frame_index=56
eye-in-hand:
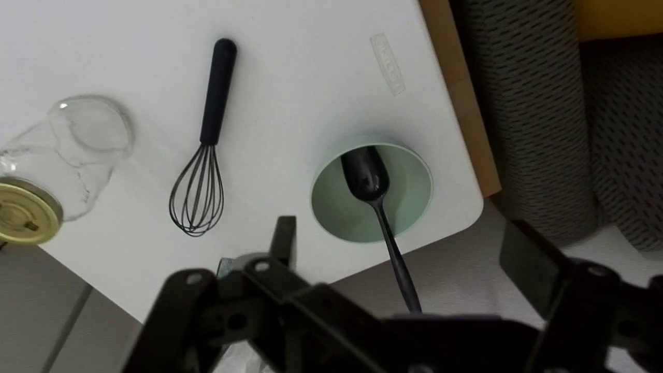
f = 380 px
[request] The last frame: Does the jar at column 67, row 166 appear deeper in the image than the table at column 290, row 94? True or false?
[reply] False.
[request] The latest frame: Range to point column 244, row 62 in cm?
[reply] 42.7 centimetres.
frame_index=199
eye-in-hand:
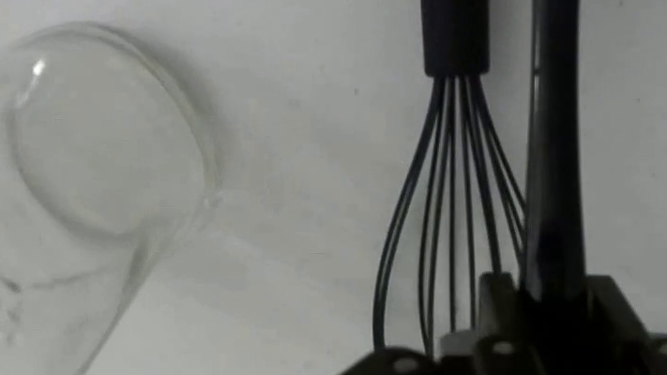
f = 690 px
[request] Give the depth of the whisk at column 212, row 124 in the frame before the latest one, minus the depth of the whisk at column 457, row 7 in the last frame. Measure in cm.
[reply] 22.6 centimetres.
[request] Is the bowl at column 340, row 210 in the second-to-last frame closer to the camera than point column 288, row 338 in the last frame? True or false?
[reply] False.
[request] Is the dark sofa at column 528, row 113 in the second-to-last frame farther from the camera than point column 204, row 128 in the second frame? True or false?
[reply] True.
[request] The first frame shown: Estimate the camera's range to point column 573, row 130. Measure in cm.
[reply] 57.6 centimetres.
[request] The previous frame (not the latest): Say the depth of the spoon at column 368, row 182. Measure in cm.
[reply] 47.4 centimetres.
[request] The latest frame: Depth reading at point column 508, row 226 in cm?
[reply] 25.5 centimetres.
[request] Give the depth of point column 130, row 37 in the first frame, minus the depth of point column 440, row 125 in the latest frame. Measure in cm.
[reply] 16.5 centimetres.
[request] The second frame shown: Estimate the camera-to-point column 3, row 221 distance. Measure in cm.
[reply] 27.7 centimetres.
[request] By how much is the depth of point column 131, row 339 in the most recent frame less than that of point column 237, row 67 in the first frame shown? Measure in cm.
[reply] 13.1 centimetres.
